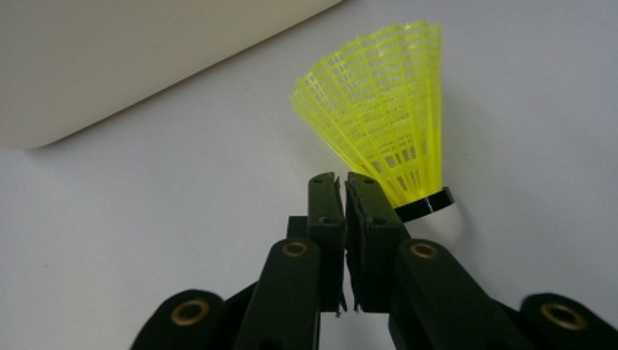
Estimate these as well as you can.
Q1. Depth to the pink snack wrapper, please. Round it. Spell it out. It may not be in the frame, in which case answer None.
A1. None

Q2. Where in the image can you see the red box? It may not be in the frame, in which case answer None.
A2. None

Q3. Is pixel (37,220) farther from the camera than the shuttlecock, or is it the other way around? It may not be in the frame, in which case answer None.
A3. pixel (37,220)

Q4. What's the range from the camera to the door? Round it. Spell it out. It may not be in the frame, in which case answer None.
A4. None

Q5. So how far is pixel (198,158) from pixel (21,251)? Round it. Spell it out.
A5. ten centimetres

